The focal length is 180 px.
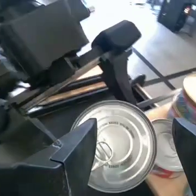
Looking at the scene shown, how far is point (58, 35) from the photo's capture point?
124 millimetres

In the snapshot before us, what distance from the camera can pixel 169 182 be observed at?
9.52 inches

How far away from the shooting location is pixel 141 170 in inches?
5.97

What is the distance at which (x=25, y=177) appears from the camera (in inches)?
1.61

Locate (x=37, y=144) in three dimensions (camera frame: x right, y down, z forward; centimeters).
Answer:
(-5.5, 4.4, 17.2)

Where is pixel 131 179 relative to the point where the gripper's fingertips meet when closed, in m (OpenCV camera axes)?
(0.003, 0.052, 0.043)

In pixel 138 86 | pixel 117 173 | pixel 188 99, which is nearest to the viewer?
pixel 117 173

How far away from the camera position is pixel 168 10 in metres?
2.817

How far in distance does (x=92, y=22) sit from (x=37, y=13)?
2.830 m

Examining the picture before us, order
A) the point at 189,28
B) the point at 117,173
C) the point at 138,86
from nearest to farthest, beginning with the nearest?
the point at 117,173
the point at 138,86
the point at 189,28

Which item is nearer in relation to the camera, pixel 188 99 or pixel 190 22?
pixel 188 99

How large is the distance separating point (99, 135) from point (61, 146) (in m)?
0.105

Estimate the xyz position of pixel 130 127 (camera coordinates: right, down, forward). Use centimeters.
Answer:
(3.3, 2.9, 17.4)

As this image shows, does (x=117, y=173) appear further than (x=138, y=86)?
No

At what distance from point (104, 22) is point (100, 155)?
2927 millimetres

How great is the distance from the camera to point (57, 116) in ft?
1.612

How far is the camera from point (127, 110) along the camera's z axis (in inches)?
7.04

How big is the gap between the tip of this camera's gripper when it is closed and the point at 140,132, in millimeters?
66

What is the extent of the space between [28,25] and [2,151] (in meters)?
0.374

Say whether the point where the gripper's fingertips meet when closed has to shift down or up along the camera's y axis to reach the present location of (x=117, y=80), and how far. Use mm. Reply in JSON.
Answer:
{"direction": "up", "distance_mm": 37}

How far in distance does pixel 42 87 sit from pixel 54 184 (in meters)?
0.135

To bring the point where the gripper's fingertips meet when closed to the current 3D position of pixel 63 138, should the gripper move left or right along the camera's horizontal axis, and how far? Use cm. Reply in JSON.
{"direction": "left", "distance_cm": 4.0}

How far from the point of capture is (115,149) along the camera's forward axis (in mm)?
164

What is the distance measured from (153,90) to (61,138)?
185.5cm

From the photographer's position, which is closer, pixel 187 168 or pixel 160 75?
pixel 187 168

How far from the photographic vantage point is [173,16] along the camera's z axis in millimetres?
2771

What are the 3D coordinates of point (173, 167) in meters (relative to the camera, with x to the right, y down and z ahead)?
(0.107, 0.098, 0.238)
